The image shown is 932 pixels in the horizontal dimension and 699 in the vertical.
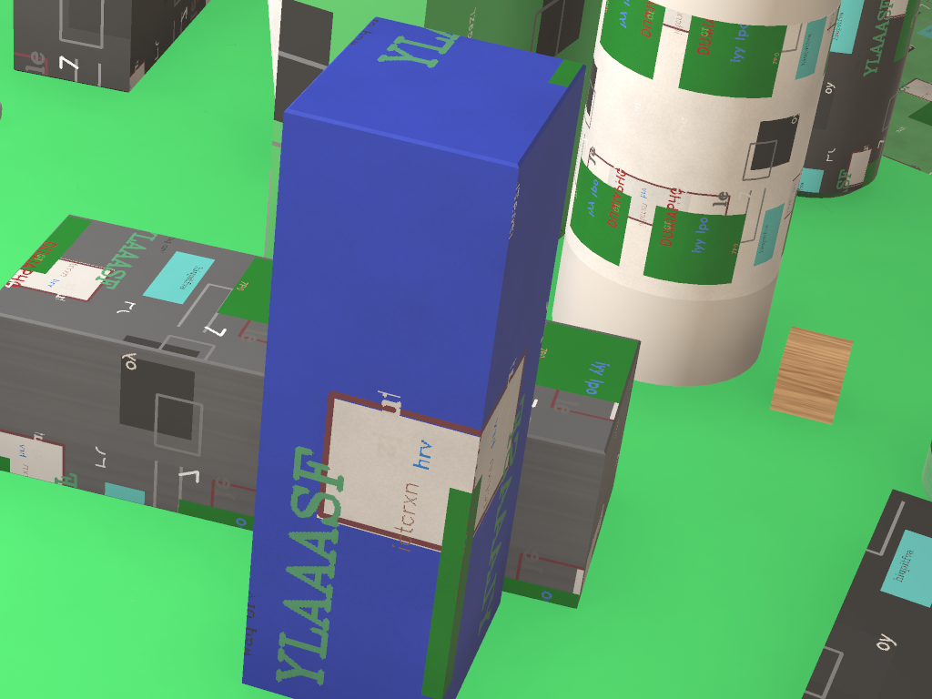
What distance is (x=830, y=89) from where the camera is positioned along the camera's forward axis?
0.905 m

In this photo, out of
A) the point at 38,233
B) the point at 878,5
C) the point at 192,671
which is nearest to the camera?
the point at 192,671

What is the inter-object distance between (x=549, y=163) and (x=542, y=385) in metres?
0.134

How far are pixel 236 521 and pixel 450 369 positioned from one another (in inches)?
6.70

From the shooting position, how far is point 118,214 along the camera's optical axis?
84.9 centimetres

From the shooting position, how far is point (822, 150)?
921 millimetres

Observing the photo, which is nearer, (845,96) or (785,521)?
(785,521)

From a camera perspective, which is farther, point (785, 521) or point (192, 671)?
point (785, 521)

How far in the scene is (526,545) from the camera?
0.649 meters

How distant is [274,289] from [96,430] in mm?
159

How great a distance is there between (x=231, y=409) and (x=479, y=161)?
18.6cm

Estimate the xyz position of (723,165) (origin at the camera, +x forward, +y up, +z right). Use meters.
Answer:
(0.731, 0.069, 0.096)

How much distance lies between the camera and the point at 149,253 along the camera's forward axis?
0.696 metres

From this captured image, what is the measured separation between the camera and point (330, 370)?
1.771 feet

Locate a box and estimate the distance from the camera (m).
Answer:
(402, 358), 0.531 m

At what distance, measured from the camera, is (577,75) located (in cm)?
54.5

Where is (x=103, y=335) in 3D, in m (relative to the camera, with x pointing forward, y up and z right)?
(0.647, 0.005, -0.119)

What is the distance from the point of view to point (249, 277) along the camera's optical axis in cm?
69.0
